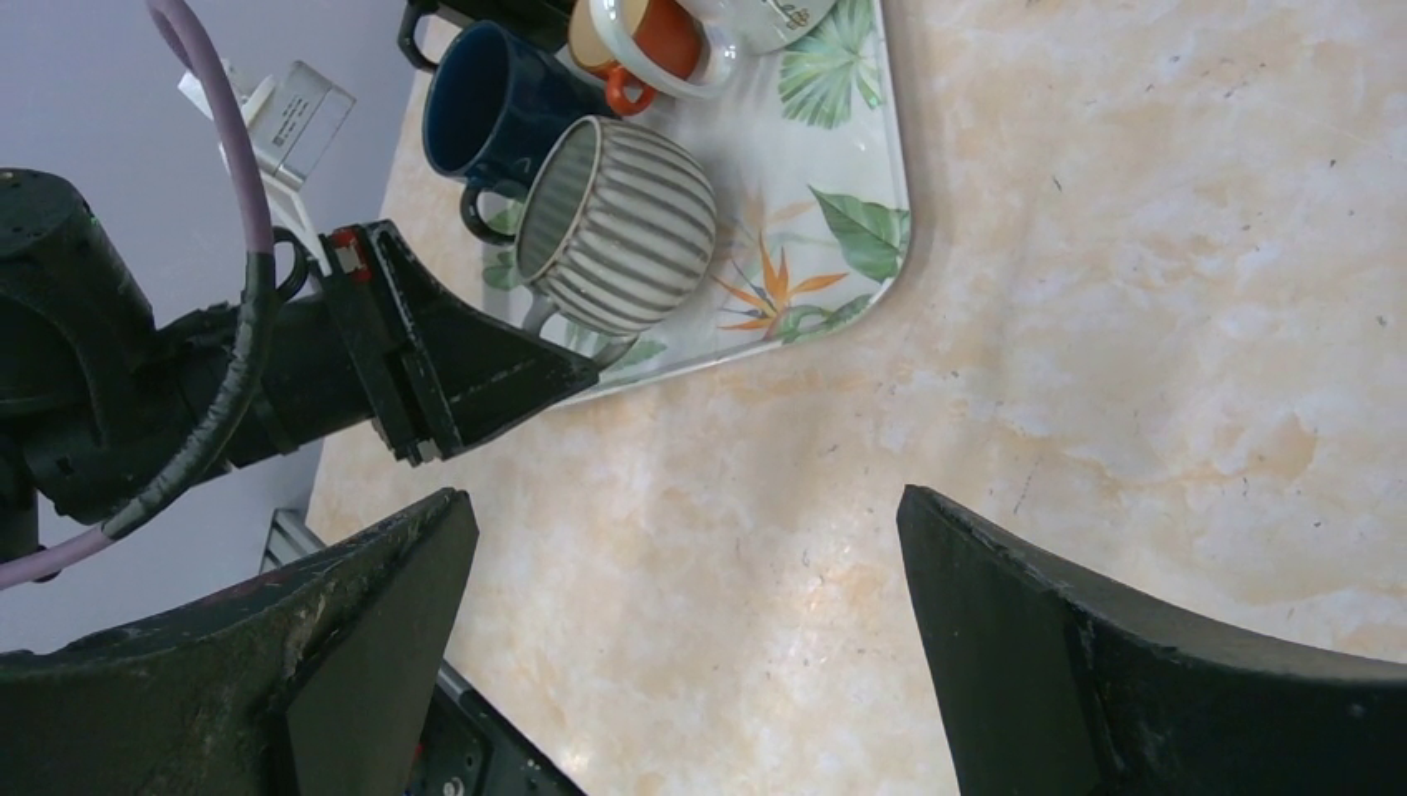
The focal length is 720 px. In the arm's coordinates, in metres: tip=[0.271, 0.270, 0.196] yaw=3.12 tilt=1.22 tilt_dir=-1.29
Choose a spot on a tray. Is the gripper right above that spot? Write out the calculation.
Tray: at (793, 140)
Going straight down, the gripper lands at: (978, 538)
Error right in the image ≈ -0.067 m
Error up in the image ≈ 0.201 m
Image right, in the arm's axes = (cos(yaw), sin(yaw)) = (cos(3.12), sin(3.12)) = (-1.000, 0.022)
Image up, in the arm's axes = (-sin(yaw), cos(yaw)) = (-0.022, -1.000)
Move = error right × image right + error up × image up = -0.067 × (-1.000, 0.022) + 0.201 × (-0.022, -1.000) = (0.063, -0.202) m
Target = tip + move = (0.271, 0.270) + (0.063, -0.202) = (0.334, 0.068) m
Length of the move = √(0.063² + (-0.202)²) = 0.212 m
Lined up (within 0.02 m)? 0.212 ≥ 0.02, so no
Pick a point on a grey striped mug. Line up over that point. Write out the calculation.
Grey striped mug: at (618, 228)
Going straight down, the gripper lands at: (978, 538)
Error right in the image ≈ -0.118 m
Error up in the image ≈ 0.138 m
Image right, in the arm's axes = (cos(yaw), sin(yaw)) = (cos(3.12), sin(3.12)) = (-1.000, 0.022)
Image up, in the arm's axes = (-sin(yaw), cos(yaw)) = (-0.022, -1.000)
Move = error right × image right + error up × image up = -0.118 × (-1.000, 0.022) + 0.138 × (-0.022, -1.000) = (0.115, -0.141) m
Target = tip + move = (0.271, 0.270) + (0.115, -0.141) = (0.386, 0.129) m
Length of the move = √(0.115² + (-0.141)²) = 0.182 m
Lined up to begin with (within 0.02 m)? 0.182 ≥ 0.02, so no
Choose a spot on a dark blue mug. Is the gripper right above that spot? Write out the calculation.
Dark blue mug: at (510, 125)
Going straight down, the gripper lands at: (978, 538)
Error right in the image ≈ -0.189 m
Error up in the image ≈ 0.217 m
Image right, in the arm's axes = (cos(yaw), sin(yaw)) = (cos(3.12), sin(3.12)) = (-1.000, 0.022)
Image up, in the arm's axes = (-sin(yaw), cos(yaw)) = (-0.022, -1.000)
Move = error right × image right + error up × image up = -0.189 × (-1.000, 0.022) + 0.217 × (-0.022, -1.000) = (0.184, -0.221) m
Target = tip + move = (0.271, 0.270) + (0.184, -0.221) = (0.455, 0.049) m
Length of the move = √(0.184² + (-0.221)²) = 0.288 m
Lined up (within 0.02 m)? 0.288 ≥ 0.02, so no
